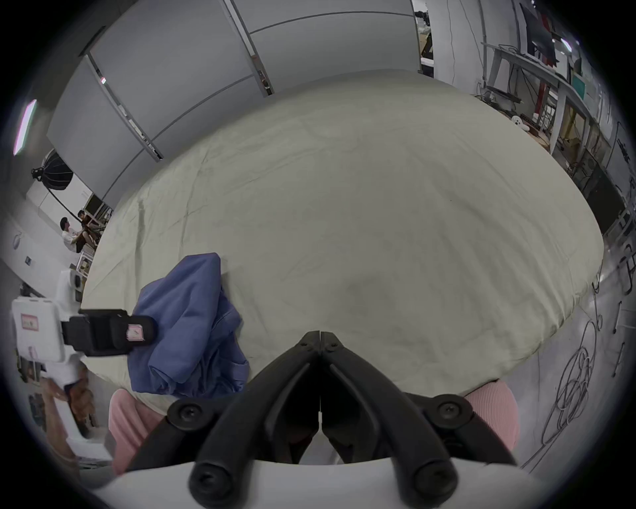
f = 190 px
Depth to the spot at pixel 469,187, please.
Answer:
19.6 cm
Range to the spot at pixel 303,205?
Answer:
24.8 cm
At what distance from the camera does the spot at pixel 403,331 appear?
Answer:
15.2 cm
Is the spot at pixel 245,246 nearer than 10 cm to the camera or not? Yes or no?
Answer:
No
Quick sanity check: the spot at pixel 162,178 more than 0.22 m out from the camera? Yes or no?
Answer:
Yes
